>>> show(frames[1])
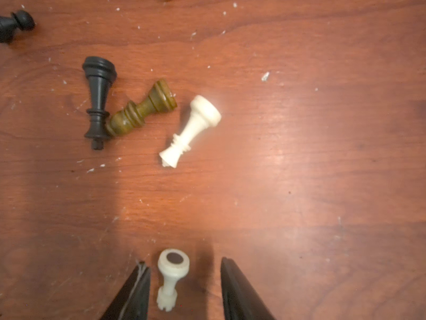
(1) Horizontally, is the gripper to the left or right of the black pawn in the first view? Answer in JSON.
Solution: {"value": "right"}
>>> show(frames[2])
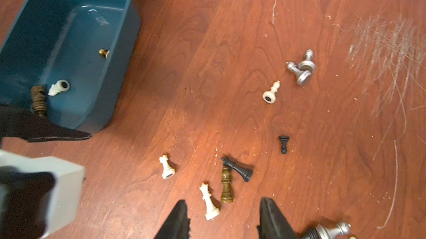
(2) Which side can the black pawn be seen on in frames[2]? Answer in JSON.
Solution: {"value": "right"}
